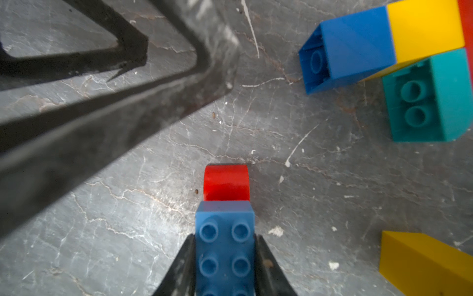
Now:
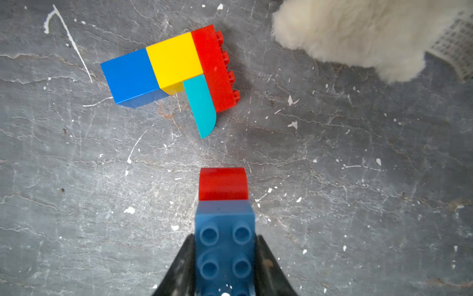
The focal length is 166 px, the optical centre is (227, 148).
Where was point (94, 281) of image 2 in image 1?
out of view
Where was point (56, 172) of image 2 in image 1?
[193, 167]
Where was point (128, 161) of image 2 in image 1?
[287, 164]
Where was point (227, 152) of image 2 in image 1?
[422, 167]
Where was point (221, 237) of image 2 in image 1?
moved
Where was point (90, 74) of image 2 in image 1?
[258, 47]
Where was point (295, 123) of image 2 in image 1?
out of view
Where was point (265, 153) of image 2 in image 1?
out of view
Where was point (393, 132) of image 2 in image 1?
out of view
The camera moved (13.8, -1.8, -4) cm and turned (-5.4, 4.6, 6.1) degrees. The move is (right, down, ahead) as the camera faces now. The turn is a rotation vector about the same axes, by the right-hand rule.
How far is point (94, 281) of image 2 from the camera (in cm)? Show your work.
Same point in image 1: out of view, so can't triangulate
Estimated depth ≈ 18.5 cm
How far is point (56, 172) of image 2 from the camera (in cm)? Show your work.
Same point in image 1: (193, 167)
Lens distortion: small
With the camera's turn undone = (193, 167) rotated by (5.4, -4.6, -6.1) degrees = (181, 156)
Shift in x = 181 - 56 = 125 px
Pixels from centre = 181 - 227 = -46 px
Depth = (focal length * move right - pixels from centre * move ahead) / shift = (166 * 13.8 - (-46) * (-4)) / 125 = (2290.8 - 184) / 125 = 2106.8 / 125 = 16.9 cm
